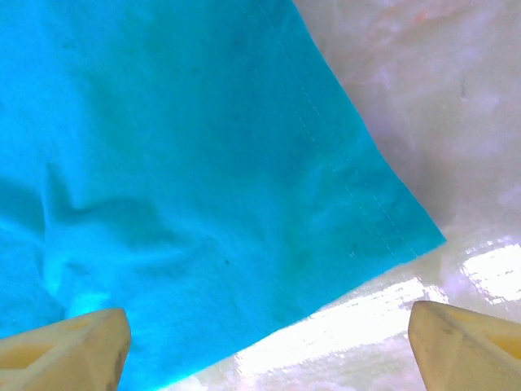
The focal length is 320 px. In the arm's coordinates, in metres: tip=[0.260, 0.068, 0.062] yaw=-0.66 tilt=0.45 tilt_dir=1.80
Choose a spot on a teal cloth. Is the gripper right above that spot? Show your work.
Teal cloth: at (198, 183)
Spot straight below the gripper: (307, 263)
Error right in the picture ≈ -0.050 m
Error up in the picture ≈ 0.035 m
Picture right, in the arm's axes = (cos(yaw), sin(yaw)) = (cos(-0.66), sin(-0.66)) = (0.790, -0.613)
Picture up, in the arm's axes = (-sin(yaw), cos(yaw)) = (0.613, 0.790)
Move = error right · picture right + error up · picture up = -0.050 · (0.790, -0.613) + 0.035 · (0.613, 0.790) = (-0.018, 0.058) m
Goal = tip + move = (0.260, 0.068) + (-0.018, 0.058) = (0.242, 0.126) m
Distance to move = √((-0.018)² + 0.058²) = 0.061 m
Lined up (within 0.02 m)? 0.061 ≥ 0.02, so no
